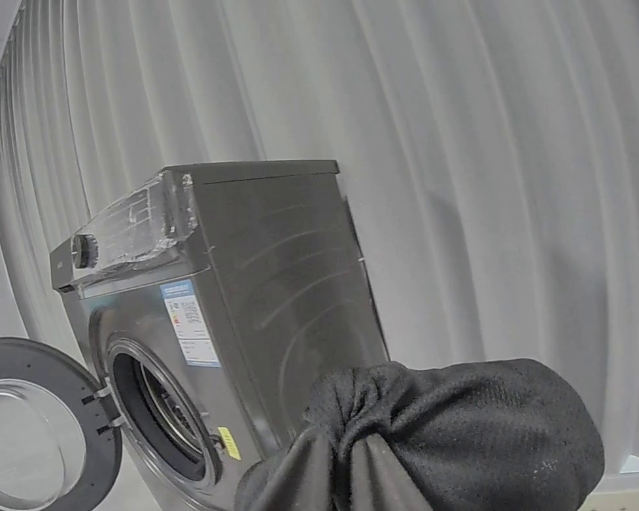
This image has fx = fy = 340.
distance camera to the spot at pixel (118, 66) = 104.2 centimeters
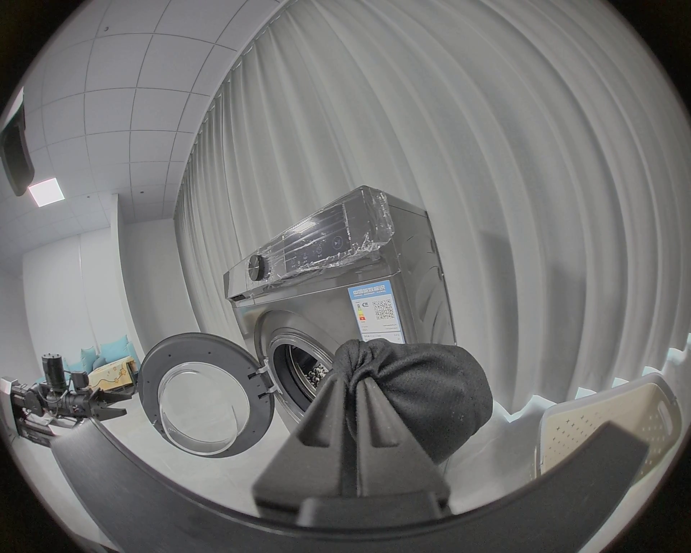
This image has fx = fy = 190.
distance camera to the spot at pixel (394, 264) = 24.3 centimeters
